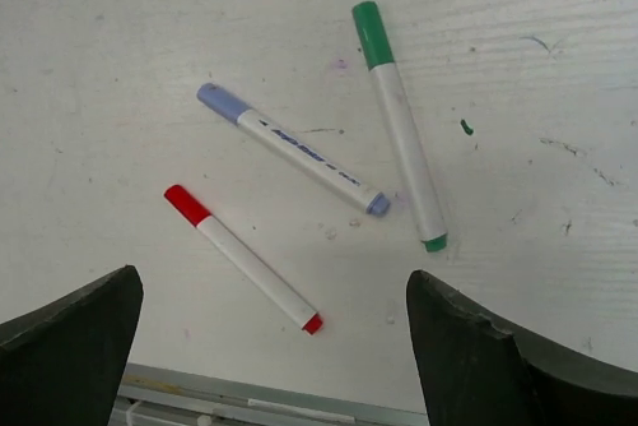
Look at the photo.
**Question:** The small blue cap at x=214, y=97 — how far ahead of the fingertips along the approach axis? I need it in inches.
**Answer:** The small blue cap at x=214, y=97: 5.9 inches.

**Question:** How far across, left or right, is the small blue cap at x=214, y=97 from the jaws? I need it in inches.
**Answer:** My estimate is 1.5 inches left.

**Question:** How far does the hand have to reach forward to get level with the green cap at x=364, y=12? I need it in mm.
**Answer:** Roughly 144 millimetres.

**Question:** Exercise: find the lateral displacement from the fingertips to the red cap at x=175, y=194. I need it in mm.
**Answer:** 66 millimetres left, roughly.

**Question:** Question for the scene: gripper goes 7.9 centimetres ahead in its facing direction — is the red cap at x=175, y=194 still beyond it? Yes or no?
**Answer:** yes

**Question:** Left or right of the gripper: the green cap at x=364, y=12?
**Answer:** Pretty sure it's right.

